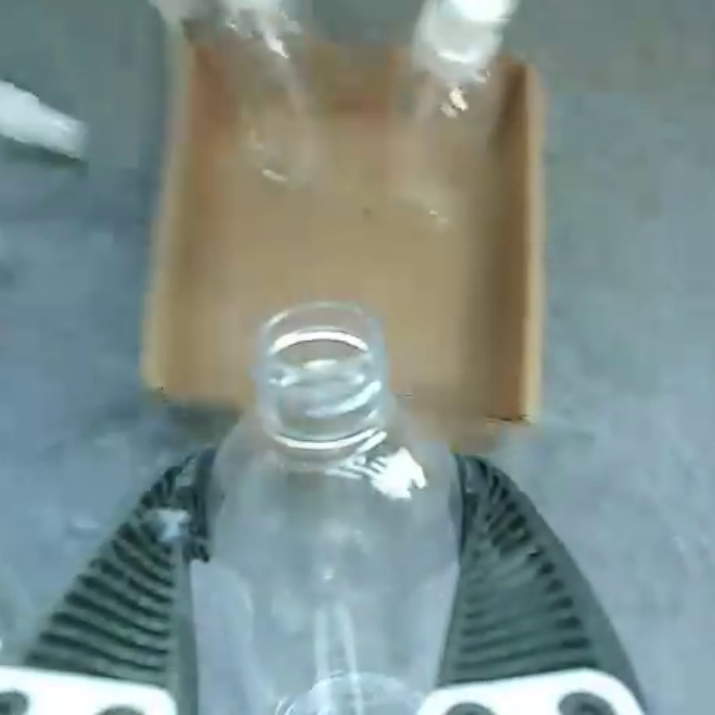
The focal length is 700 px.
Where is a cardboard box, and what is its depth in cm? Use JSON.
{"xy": [249, 247], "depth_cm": 32.1}
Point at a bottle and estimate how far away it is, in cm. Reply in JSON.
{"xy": [449, 92], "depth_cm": 23.2}
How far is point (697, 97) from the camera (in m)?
0.337
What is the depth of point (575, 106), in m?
0.336
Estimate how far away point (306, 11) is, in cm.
34.6
